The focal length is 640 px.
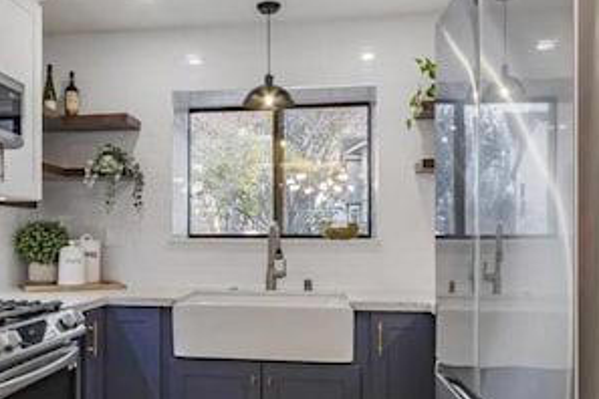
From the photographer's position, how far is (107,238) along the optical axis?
3.77 metres

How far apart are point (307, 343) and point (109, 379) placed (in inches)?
39.6

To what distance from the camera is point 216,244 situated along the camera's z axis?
374 cm

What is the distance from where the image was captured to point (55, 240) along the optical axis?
3506 mm

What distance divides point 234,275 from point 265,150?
2.58 ft

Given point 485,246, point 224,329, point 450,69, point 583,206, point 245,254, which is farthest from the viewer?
point 245,254

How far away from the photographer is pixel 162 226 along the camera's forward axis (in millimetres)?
3759

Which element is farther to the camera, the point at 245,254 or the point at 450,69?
the point at 245,254

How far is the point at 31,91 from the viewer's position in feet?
9.88

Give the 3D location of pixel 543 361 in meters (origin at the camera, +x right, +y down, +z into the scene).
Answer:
(0.41, 0.28, 1.13)

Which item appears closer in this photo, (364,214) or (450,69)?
(450,69)

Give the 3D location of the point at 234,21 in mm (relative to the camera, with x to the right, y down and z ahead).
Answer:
(-386, -1024, 3732)

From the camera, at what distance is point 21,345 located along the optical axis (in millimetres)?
1965

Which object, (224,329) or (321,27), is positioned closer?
(224,329)

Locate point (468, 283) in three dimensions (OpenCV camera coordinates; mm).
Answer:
(390, 200, 1563)

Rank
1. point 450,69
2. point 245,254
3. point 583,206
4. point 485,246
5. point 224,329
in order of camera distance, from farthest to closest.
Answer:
point 245,254 → point 224,329 → point 450,69 → point 485,246 → point 583,206

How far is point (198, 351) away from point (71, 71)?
1.95 m

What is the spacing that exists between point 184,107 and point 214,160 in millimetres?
375

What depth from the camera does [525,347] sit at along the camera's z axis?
4.00ft

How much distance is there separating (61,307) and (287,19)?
2103mm

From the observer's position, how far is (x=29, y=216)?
3633 mm

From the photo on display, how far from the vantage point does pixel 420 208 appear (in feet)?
12.1

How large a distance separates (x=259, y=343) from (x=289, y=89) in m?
1.52
